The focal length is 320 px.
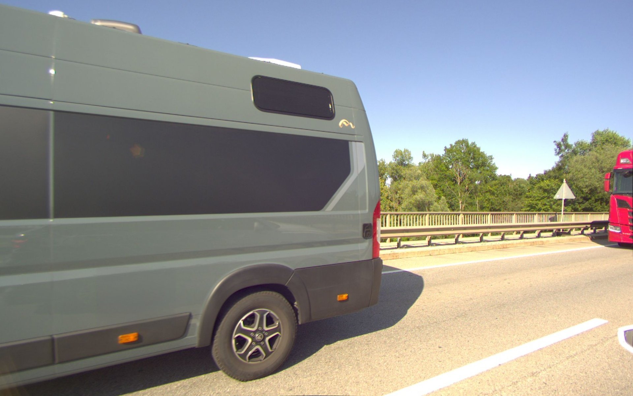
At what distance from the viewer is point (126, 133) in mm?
2272

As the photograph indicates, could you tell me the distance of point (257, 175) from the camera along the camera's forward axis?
266 centimetres

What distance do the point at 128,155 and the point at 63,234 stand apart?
2.00ft

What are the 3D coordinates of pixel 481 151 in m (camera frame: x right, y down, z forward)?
(36.39, -10.59, 72.86)

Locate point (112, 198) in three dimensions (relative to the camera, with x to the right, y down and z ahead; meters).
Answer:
(-1.38, -0.01, 2.17)

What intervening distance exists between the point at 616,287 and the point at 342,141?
244 inches

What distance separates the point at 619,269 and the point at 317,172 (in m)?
8.53

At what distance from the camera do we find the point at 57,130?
2059 mm

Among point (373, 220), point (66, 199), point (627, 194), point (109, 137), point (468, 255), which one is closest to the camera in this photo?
point (66, 199)

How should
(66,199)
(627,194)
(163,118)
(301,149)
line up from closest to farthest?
(66,199)
(163,118)
(301,149)
(627,194)

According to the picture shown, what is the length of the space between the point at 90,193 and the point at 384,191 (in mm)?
2537

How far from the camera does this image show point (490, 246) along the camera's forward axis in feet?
35.8

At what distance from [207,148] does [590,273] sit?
27.5ft

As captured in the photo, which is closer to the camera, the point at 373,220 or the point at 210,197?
the point at 210,197

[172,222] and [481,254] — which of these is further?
[481,254]

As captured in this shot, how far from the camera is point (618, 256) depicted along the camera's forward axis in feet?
30.6

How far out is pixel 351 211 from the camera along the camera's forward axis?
3.16m

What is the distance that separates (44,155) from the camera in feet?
6.63

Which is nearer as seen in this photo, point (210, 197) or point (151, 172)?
point (151, 172)

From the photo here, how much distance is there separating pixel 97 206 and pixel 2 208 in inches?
18.0

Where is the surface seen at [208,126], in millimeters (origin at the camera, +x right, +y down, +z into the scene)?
(-868, -552, 2542)

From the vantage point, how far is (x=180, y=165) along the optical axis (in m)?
2.38

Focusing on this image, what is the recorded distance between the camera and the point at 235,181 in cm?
263
